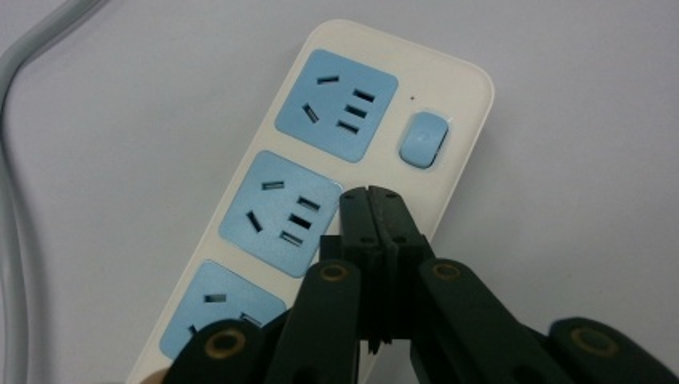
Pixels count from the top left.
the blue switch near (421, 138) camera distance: 11.4 cm
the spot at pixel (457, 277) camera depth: 6.9 cm
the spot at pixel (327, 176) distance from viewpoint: 11.7 cm
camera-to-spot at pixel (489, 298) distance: 6.3 cm
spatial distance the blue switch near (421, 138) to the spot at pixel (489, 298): 6.3 cm
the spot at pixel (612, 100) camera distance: 13.9 cm
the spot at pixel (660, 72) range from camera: 13.8 cm
